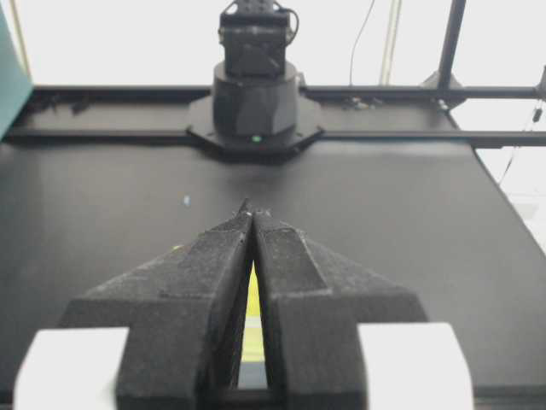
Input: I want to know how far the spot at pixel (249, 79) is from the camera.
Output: 67.3 cm
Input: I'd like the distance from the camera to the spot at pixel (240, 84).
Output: 66.7 cm
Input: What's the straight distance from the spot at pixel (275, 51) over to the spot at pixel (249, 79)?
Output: 4.8 cm
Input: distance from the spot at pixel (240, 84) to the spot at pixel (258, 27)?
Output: 7.1 cm
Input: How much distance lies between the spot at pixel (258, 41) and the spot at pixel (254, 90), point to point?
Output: 5.9 cm
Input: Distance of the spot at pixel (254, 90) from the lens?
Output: 66.9 cm
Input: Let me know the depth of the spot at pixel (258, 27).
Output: 63.3 cm
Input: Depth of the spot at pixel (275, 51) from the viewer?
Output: 65.2 cm
